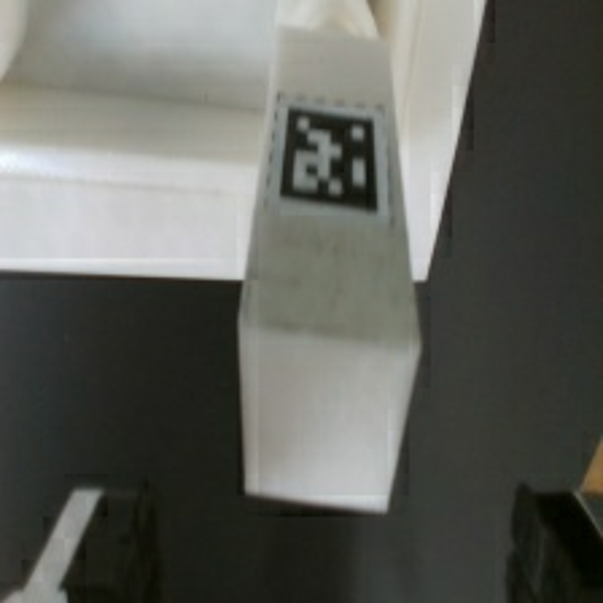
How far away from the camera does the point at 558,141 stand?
185 millimetres

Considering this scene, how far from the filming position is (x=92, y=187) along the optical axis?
0.14 meters

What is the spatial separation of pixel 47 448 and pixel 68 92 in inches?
4.56

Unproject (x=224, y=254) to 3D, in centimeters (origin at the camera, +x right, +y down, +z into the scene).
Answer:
(-2.9, -0.9, 15.3)

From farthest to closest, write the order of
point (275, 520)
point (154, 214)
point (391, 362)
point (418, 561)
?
point (418, 561), point (275, 520), point (154, 214), point (391, 362)

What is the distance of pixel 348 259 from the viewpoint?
8.0cm

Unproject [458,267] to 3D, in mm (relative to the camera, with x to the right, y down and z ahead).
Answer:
(73, -8, 204)

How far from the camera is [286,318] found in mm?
73

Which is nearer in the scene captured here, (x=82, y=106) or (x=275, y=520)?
(x=82, y=106)

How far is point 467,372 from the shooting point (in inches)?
9.02

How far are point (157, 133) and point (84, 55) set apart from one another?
31 mm

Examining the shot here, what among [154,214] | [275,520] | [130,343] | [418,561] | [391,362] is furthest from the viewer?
[418,561]

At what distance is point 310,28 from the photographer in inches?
4.52

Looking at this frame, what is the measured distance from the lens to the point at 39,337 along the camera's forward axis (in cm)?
19.2

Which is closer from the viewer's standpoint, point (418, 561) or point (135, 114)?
point (135, 114)

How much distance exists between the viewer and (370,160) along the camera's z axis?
94mm

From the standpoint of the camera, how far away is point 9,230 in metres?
0.14

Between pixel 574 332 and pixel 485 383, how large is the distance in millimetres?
48

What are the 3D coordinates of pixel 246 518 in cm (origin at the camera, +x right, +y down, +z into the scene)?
(-3.5, 7.4, 25.2)

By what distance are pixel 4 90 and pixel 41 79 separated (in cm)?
1.2

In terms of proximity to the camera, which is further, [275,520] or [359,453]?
[275,520]

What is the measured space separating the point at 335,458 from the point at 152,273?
94mm
